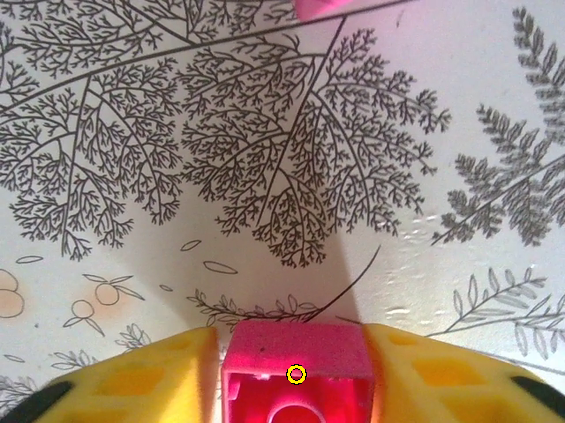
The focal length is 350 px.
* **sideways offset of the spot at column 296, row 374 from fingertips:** 0.1 centimeters to the right.
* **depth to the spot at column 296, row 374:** 7.5 centimeters.
